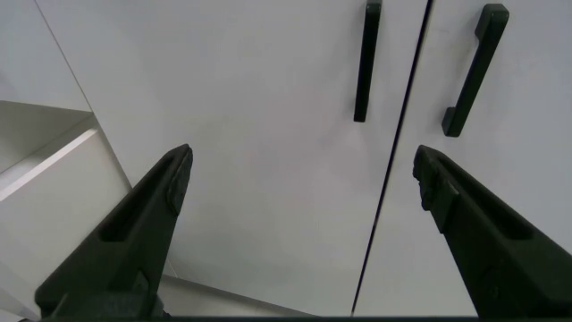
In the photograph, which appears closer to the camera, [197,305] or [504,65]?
[504,65]

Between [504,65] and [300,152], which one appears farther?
[300,152]

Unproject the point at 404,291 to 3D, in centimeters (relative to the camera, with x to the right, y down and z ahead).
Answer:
(20.5, 21.9, 48.8)

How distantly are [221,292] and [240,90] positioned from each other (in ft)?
1.841

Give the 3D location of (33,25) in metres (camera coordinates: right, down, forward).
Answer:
(-0.291, -0.160, 0.333)

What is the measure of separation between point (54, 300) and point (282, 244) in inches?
17.11

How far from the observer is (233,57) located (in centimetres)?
29.4

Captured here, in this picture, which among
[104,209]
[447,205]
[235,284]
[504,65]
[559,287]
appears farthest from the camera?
[235,284]

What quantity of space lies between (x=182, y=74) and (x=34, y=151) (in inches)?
21.22

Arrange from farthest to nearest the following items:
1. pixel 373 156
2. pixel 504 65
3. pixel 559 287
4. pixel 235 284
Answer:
1. pixel 235 284
2. pixel 373 156
3. pixel 504 65
4. pixel 559 287

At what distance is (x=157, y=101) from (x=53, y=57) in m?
0.142

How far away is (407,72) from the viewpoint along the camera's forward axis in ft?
0.869

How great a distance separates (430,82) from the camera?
0.885 ft

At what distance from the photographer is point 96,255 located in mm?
71

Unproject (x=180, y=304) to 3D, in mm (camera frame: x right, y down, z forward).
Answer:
(-246, 341, 691)

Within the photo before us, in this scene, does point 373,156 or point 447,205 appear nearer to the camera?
point 447,205

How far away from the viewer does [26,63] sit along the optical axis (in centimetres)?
37.5

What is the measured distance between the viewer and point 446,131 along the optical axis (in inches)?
10.91

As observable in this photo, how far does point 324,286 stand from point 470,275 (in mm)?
495

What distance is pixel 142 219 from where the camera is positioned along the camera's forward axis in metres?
0.082

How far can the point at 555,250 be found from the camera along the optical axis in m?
0.069

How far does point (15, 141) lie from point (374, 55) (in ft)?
2.399

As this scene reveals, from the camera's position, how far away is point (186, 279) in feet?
2.177
